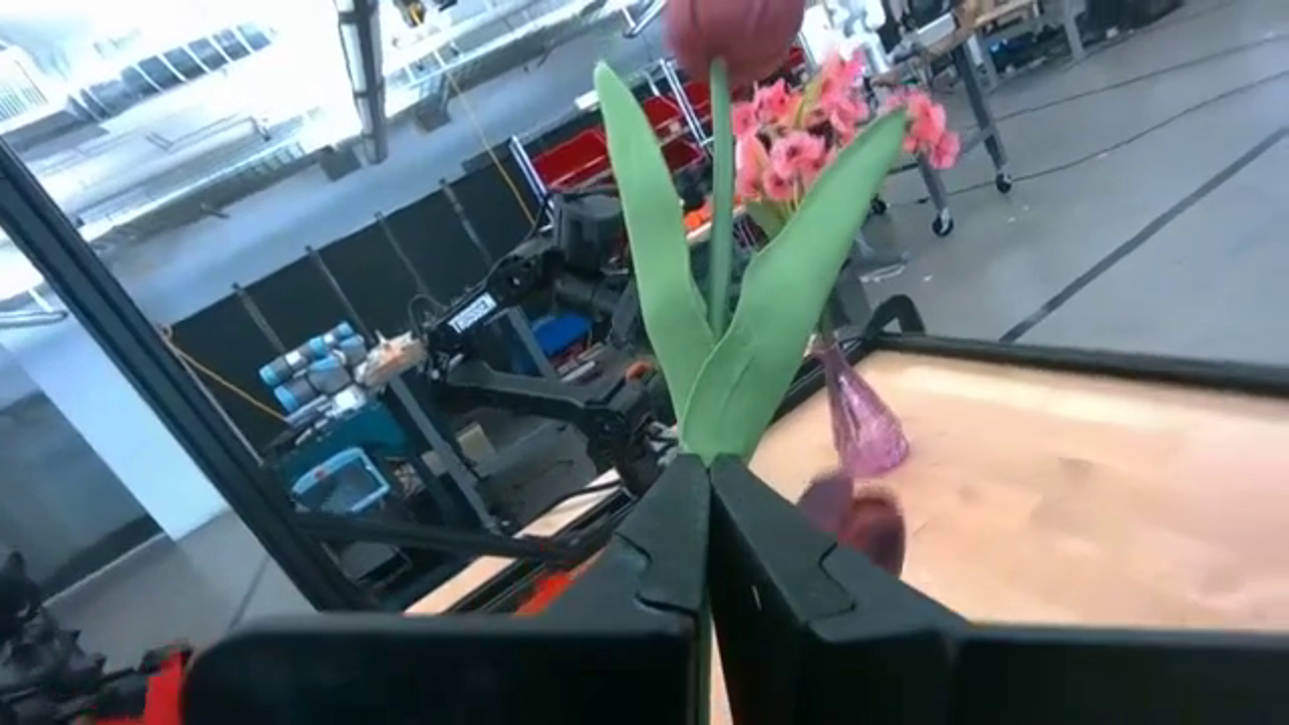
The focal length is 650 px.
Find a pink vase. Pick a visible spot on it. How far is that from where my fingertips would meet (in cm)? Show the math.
Where the fingertips would meet: at (708, 479), depth ≈ 10.9 cm
Pink vase: at (871, 442), depth ≈ 64.7 cm
Forward = object depth - fingertip depth = 64.7 - 10.9 = 53.8 cm
Right of the fingertips ≈ 21.3 cm
Down from the fingertips ≈ 5.4 cm
Distance = √(forward² + right² + down²) = √(53.8² + 21.3² + 5.4²) = 58.1 cm
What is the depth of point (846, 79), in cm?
49.7
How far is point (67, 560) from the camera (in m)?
4.028
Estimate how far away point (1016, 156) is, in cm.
426.1
